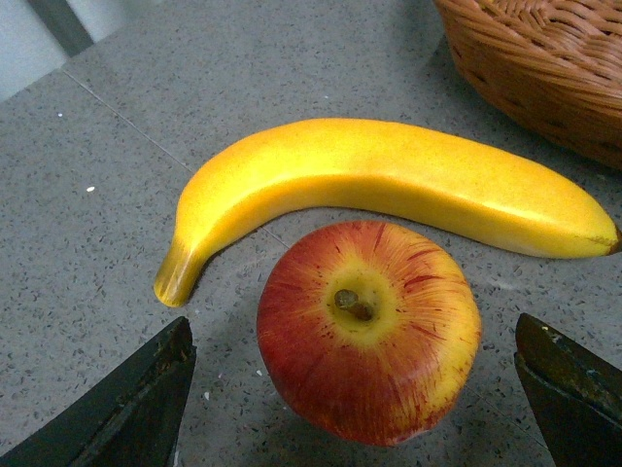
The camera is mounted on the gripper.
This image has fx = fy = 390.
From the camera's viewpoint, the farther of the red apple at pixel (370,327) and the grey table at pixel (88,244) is the grey table.
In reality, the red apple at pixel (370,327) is 6 centimetres wide.
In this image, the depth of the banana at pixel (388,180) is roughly 17 centimetres.
